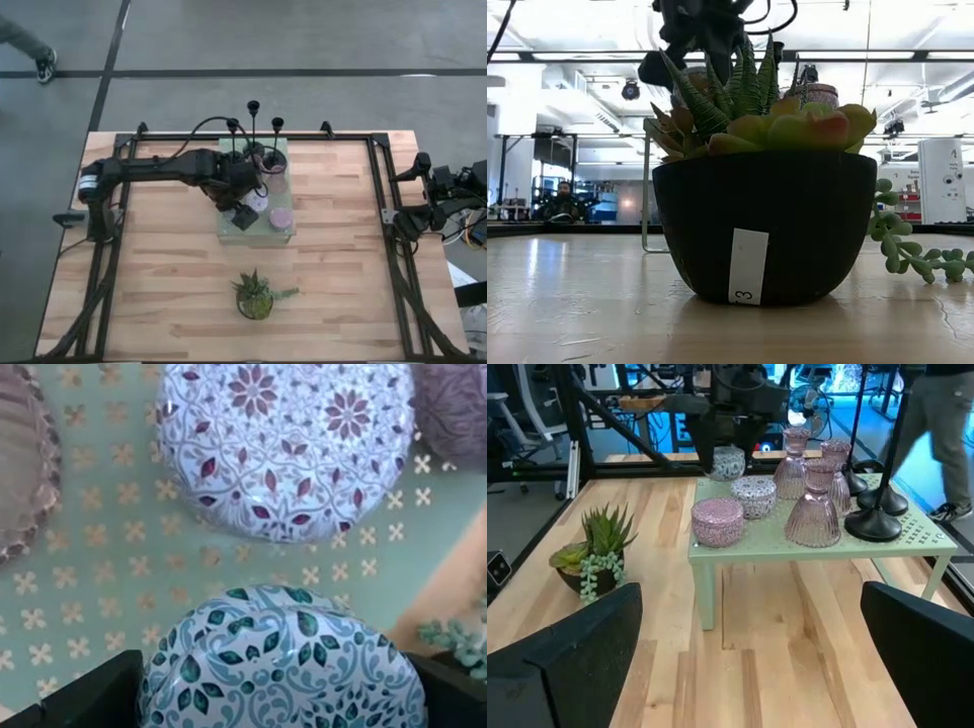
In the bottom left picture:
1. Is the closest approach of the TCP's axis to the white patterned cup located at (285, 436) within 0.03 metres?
no
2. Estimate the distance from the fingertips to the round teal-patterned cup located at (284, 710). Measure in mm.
30
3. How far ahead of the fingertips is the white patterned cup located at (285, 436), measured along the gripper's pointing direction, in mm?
6
